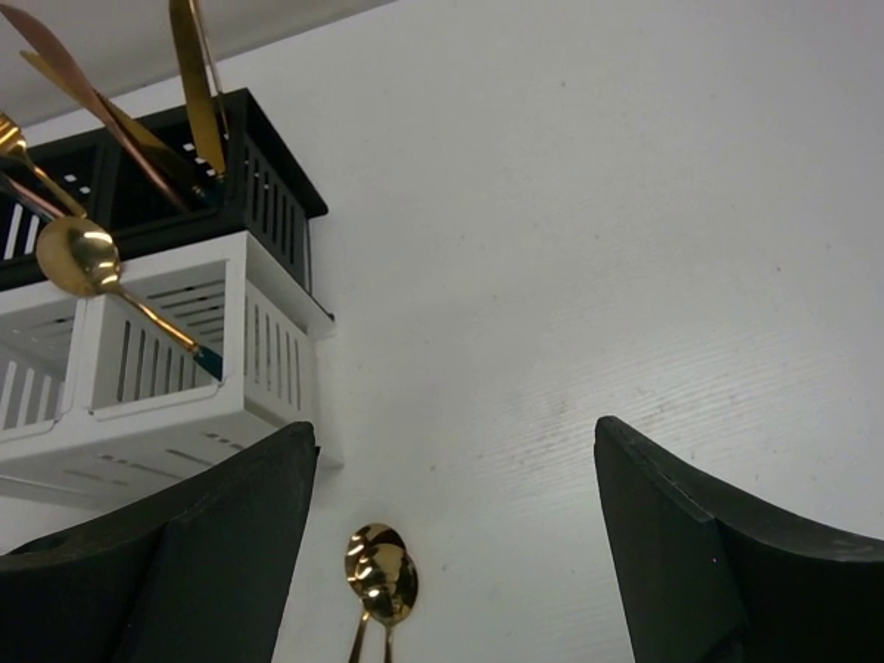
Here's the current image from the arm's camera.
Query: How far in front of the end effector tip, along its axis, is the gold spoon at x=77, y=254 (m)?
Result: The gold spoon at x=77, y=254 is 0.164 metres ahead.
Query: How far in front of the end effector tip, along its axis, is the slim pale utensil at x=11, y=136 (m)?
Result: The slim pale utensil at x=11, y=136 is 0.258 metres ahead.
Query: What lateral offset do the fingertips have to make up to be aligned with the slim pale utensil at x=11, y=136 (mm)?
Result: Estimate: 284 millimetres to the left.
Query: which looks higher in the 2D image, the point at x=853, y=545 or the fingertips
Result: The fingertips are higher in the 2D image.
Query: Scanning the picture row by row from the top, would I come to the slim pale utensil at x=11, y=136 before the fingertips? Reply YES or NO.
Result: YES.
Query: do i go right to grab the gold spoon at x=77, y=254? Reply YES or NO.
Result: NO
